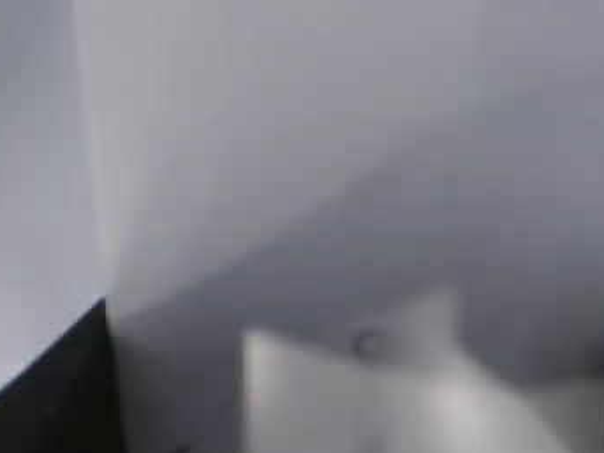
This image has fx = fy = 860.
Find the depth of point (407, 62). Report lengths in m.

0.092

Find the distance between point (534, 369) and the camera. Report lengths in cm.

10.4

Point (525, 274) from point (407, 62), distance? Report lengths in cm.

2.9

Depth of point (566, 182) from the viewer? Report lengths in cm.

9.6

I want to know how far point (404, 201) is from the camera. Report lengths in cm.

9.7

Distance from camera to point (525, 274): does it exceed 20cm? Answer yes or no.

No.

